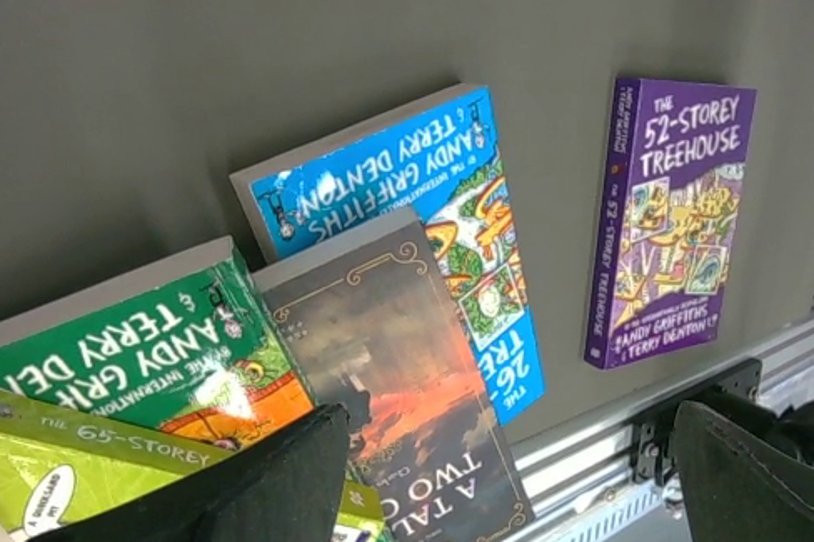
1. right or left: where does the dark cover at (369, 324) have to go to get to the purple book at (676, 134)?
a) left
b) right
b
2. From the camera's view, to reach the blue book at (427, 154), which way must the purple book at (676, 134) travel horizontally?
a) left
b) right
a
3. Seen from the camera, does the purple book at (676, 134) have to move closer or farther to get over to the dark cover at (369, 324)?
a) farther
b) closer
b
